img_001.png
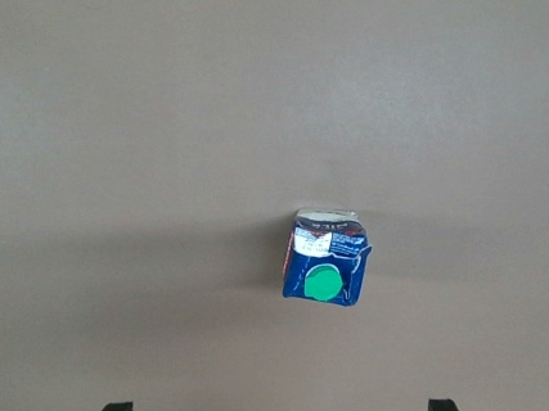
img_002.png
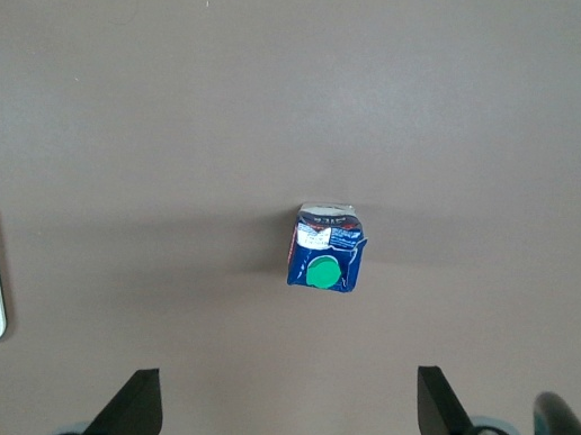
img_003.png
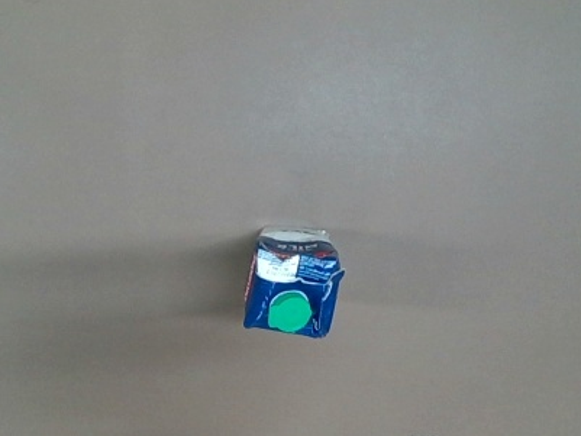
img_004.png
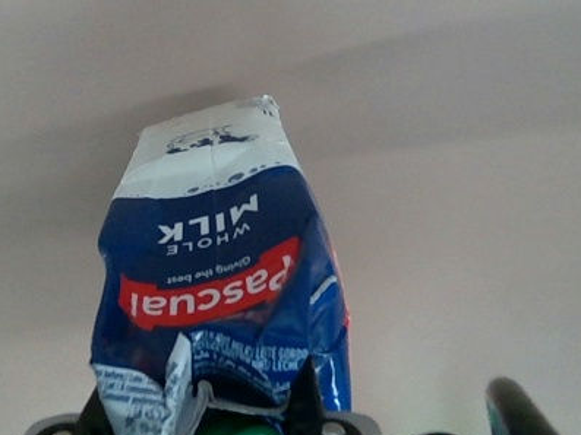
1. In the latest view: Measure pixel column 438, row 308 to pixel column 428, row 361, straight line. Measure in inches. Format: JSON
{"value_in": 2.4}
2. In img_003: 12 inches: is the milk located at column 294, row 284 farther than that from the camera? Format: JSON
{"value": true}
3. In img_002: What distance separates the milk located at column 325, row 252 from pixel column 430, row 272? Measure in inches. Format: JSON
{"value_in": 10.6}
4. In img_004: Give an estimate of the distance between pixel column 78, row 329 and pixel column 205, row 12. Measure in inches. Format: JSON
{"value_in": 12.2}
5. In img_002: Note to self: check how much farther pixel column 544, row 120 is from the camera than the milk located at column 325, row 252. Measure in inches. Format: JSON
{"value_in": 6.4}
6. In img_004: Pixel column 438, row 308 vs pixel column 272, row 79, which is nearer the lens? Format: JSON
{"value": "pixel column 272, row 79"}
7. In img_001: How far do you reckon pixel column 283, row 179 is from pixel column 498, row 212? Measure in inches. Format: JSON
{"value_in": 10.9}
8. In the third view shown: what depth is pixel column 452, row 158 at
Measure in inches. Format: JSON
{"value_in": 24.7}
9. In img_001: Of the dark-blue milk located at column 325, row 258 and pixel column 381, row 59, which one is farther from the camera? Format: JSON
{"value": "pixel column 381, row 59"}
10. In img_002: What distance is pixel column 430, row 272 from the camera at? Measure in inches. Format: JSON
{"value_in": 24.7}
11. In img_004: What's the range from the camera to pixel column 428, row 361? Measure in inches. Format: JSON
{"value_in": 20.6}
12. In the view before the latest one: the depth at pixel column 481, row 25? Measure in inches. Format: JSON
{"value_in": 24.2}
